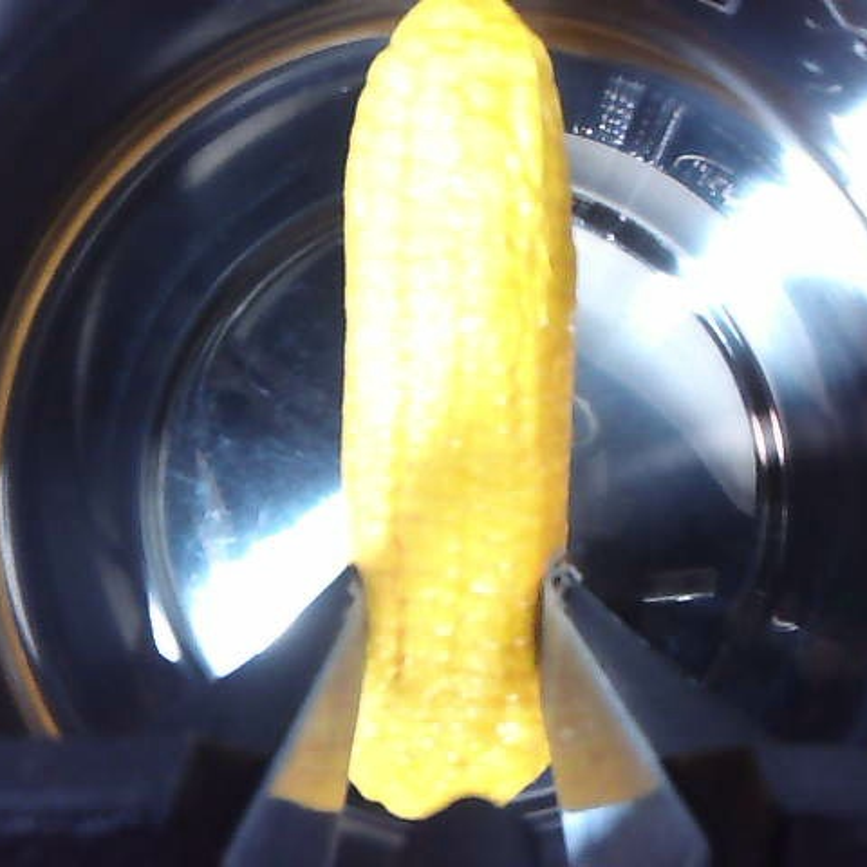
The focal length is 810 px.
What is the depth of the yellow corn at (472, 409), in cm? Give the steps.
Real span ~ 3.7 cm
Edges: (344, 409), (571, 410)
Span in the image = sqrt((571 - 344)**2 + (410 - 409)**2) = 227 px
Depth = focal length * real span / span in the image = 810 * 3.7 / 227 = 13.2 cm
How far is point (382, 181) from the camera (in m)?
0.123
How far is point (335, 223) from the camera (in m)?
0.182
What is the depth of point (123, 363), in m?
0.174
